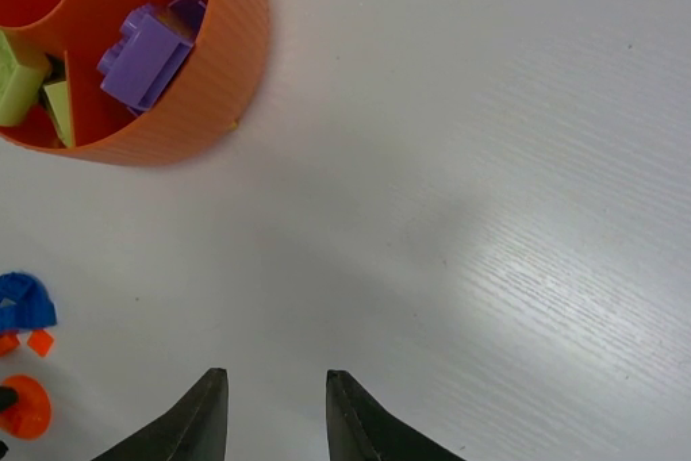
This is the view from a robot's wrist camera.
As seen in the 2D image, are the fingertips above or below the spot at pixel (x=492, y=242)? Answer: Below.
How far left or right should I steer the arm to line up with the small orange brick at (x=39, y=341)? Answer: 16.4 cm to the left.
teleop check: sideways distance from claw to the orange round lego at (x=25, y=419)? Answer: 18.0 cm to the left.
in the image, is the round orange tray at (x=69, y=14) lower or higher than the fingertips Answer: Higher.
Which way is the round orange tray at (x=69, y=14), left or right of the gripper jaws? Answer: Left.
